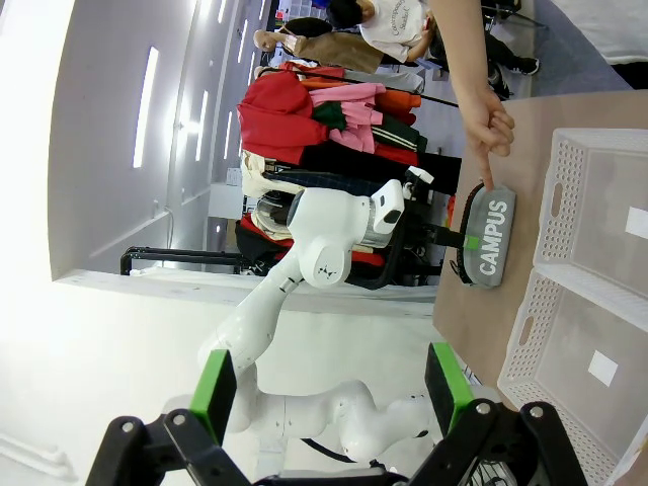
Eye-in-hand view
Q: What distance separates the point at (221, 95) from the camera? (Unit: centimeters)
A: 461
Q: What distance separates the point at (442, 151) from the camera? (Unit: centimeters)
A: 256
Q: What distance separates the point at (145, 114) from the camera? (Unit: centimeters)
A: 259
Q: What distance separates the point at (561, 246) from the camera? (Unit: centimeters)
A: 48
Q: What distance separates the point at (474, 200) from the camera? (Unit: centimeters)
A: 67
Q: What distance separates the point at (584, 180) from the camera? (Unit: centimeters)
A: 46
